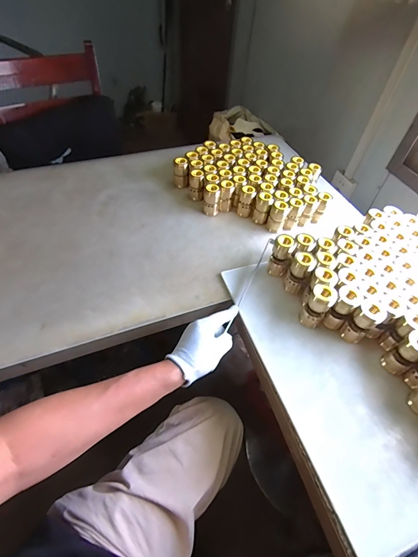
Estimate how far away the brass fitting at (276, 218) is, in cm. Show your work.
Opposite edges: (283, 201), (272, 232)
Actual span ≈ 8.3 cm
Apparent span = sqrt((283 - 272)^2 + (232 - 201)^2) = 33 px
Focal length ≈ 300 px
Depth = focal length * actual span / apparent span = 300 * 8.3 / 33 = 75.5 cm
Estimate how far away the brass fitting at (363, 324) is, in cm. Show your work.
Opposite edges: (380, 303), (345, 341)
Actual span ≈ 9.3 cm
Apparent span = sqrt((380 - 345)^2 + (341 - 303)^2) = 52 px
Depth = focal length * actual span / apparent span = 300 * 9.3 / 52 = 53.7 cm
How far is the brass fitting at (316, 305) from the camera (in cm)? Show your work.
Opposite edges: (331, 287), (304, 326)
Actual span ≈ 8.8 cm
Apparent span = sqrt((331 - 304)^2 + (326 - 287)^2) = 47 px
Depth = focal length * actual span / apparent span = 300 * 8.8 / 47 = 56.2 cm
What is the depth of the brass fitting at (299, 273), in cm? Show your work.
Opposite edges: (309, 253), (286, 292)
Actual span ≈ 9.2 cm
Apparent span = sqrt((309 - 286)^2 + (292 - 253)^2) = 45 px
Depth = focal length * actual span / apparent span = 300 * 9.2 / 45 = 61.3 cm
